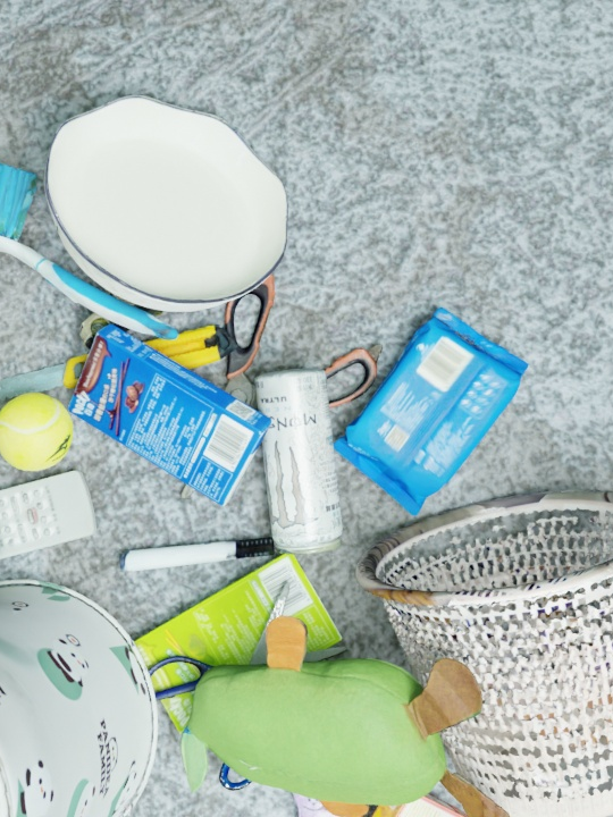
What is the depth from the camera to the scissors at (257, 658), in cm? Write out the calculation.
Opposite edges: (290, 581), (191, 788)
Actual size across the view ~ 18.6 cm
Apparent size = sqrt((290 - 191)**2 + (788 - 581)**2) = 229 px
Focal length ~ 1040 px
Depth = focal length * actual size / apparent size = 1040 * 18.6 / 229 = 84.5 cm
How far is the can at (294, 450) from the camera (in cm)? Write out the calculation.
Opposite edges: (291, 369), (310, 553)
Actual size across the view ~ 15.1 cm
Apparent size = sqrt((310 - 291)**2 + (553 - 369)**2) = 185 px
Depth = focal length * actual size / apparent size = 1040 * 15.1 / 185 = 84.9 cm
